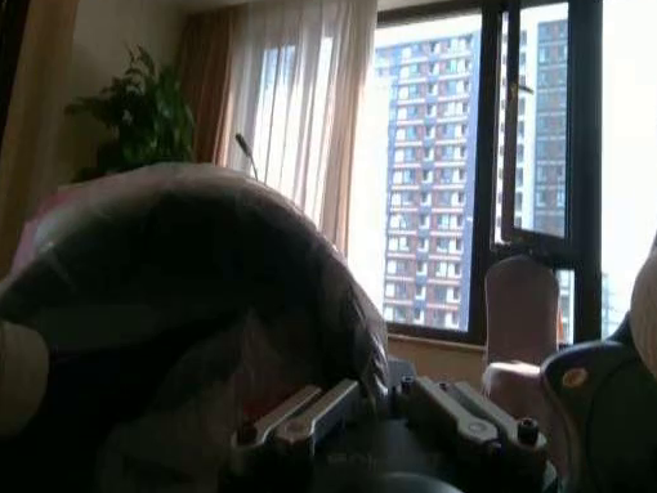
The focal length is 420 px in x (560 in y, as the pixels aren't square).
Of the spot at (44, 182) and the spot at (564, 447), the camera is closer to the spot at (564, 447).
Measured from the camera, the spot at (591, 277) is 2.31 metres away.
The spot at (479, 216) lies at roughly 2.67 metres from the camera.
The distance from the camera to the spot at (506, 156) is 2.38 metres.
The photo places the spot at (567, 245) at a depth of 2.39 metres.
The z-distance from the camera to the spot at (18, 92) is 2.78 metres.
